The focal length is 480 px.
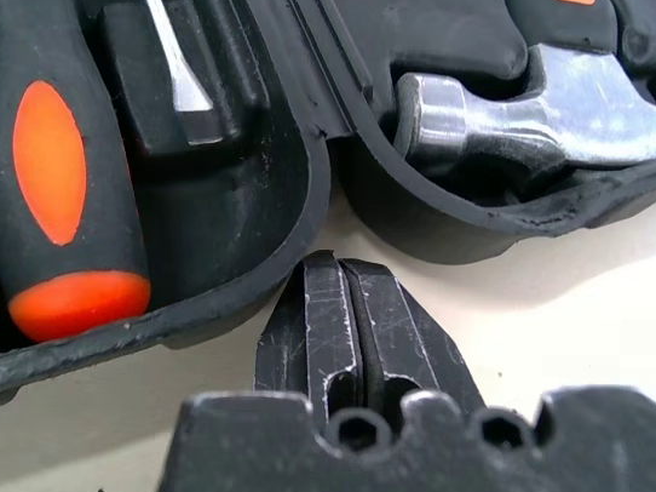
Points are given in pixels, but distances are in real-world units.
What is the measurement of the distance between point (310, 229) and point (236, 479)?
45 mm

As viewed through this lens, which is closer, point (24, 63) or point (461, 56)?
point (24, 63)

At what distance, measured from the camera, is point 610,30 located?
137 millimetres

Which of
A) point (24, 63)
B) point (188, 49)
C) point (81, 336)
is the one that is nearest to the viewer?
point (81, 336)

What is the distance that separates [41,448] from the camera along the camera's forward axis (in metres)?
0.082

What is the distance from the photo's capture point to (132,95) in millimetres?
100

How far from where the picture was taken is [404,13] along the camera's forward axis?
4.83 inches

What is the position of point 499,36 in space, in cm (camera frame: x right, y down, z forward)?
(4.5, -5.4, 12.7)

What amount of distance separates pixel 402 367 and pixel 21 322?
59 mm

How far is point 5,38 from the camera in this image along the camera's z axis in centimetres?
9.3

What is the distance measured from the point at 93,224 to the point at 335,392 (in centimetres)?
5.1

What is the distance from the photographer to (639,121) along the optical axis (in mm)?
122

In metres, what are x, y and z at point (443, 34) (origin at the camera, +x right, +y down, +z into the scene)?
(0.029, -0.053, 0.123)

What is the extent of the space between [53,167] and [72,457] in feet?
0.170

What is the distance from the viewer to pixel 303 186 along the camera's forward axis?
8.7 centimetres

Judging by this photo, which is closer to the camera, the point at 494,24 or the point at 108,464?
the point at 108,464

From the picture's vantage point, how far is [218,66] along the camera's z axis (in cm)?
11.1

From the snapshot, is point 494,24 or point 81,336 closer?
point 81,336

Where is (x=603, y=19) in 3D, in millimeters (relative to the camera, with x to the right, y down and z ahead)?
(77, -63, 138)

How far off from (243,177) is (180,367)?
4.3cm

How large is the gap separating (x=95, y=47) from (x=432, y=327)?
92 mm

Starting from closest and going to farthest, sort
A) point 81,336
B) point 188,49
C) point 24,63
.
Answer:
point 81,336 < point 24,63 < point 188,49

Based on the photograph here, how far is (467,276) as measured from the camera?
0.381 ft
